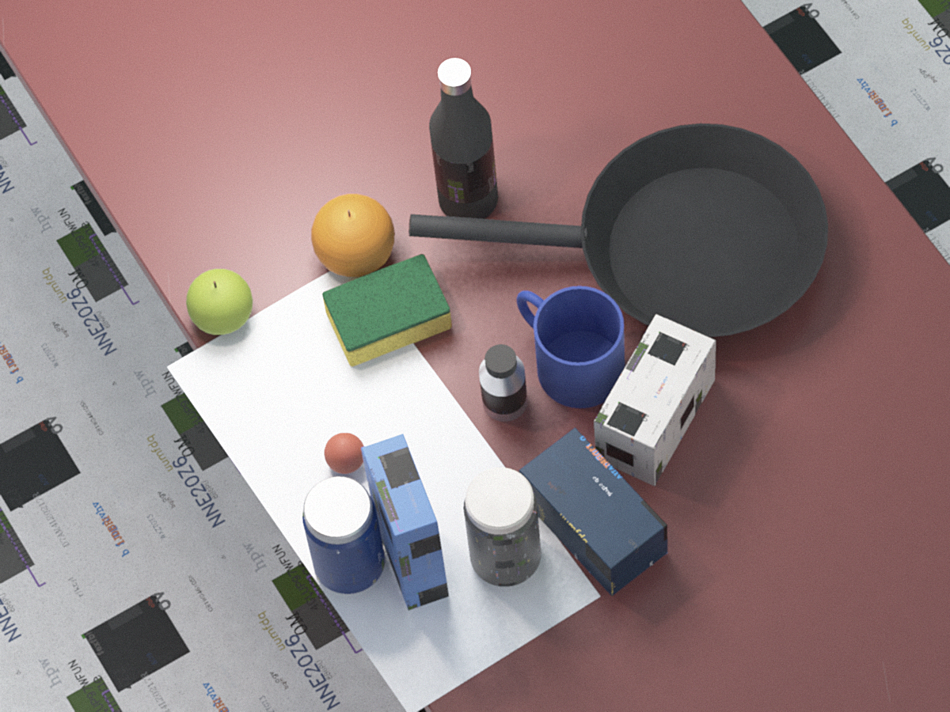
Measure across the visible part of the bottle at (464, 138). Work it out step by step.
Real size ≈ 5.8 cm
Edge pixels: (431, 142), (492, 136)
Size in pixels = √((492 − 431)² + (142 − 136)²) = 61 px
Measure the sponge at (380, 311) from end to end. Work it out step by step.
Real size ≈ 11.1 cm
Edge pixels: (334, 330), (440, 289)
Size in pixels = √((440 − 334)² + (330 − 289)²) = 114 px
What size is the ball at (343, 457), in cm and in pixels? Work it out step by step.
Real size ≈ 3.9 cm
Edge pixels: (343, 432), (343, 473)
Size in pixels = 473 − 432 = 41 px
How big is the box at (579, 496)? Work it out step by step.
Real size ≈ 14.5 cm
Edge pixels: (540, 454), (646, 568)
Size in pixels = √((646 − 540)² + (568 − 454)²) = 156 px
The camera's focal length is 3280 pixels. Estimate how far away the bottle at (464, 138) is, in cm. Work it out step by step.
Depth = focal length × real size ÷ size in pixels = 3280 × 5.8 ÷ 61 = 311.9 cm
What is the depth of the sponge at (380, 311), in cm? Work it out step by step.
Depth = focal length × real size ÷ size in pixels = 3280 × 11.1 ÷ 114 = 319.4 cm
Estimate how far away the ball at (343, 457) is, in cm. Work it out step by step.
Depth = focal length × real size ÷ size in pixels = 3280 × 3.9 ÷ 41 = 312.0 cm
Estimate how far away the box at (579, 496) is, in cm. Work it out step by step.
Depth = focal length × real size ÷ size in pixels = 3280 × 14.5 ÷ 156 = 304.9 cm
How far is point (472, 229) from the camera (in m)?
3.18
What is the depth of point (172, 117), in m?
3.34
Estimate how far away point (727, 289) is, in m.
3.20
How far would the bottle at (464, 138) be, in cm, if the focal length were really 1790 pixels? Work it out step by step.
Depth = focal length × real size ÷ size in pixels = 1790 × 5.8 ÷ 61 = 170.2 cm
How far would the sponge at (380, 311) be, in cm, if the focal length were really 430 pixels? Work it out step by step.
Depth = focal length × real size ÷ size in pixels = 430 × 11.1 ÷ 114 = 41.9 cm
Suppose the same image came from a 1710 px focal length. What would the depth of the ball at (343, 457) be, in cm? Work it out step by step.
Depth = focal length × real size ÷ size in pixels = 1710 × 3.9 ÷ 41 = 162.7 cm
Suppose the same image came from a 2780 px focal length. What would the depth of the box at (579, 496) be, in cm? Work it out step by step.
Depth = focal length × real size ÷ size in pixels = 2780 × 14.5 ÷ 156 = 258.4 cm
